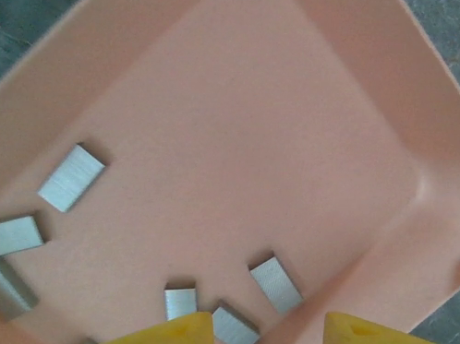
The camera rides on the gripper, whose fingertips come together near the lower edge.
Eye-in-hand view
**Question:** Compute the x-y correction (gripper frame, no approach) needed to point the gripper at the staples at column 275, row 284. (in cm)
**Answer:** You'd move 0.2 centimeters right and 2.7 centimeters down.

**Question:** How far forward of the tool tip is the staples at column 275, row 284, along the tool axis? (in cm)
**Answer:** Around 5.0 centimeters to go.

